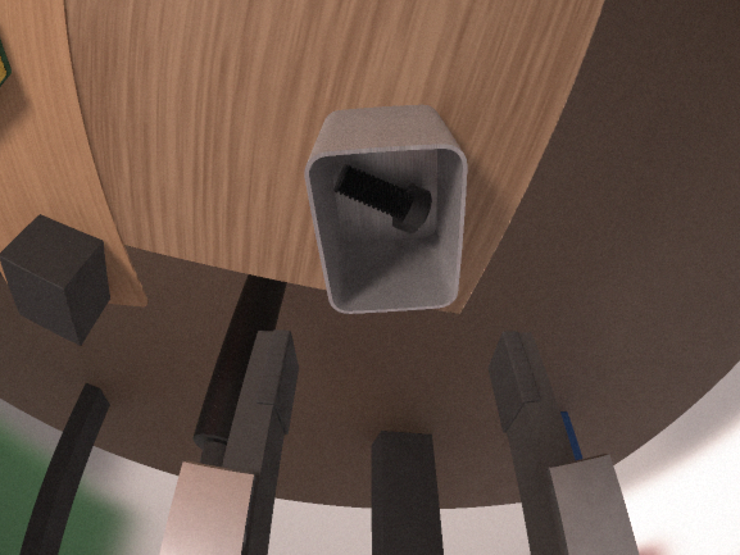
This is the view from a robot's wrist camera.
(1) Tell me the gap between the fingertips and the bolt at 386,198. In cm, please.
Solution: 11.3 centimetres
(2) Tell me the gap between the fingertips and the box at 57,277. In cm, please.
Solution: 27.3 centimetres
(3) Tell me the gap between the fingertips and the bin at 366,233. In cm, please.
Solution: 14.1 centimetres
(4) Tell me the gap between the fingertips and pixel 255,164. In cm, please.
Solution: 16.5 centimetres
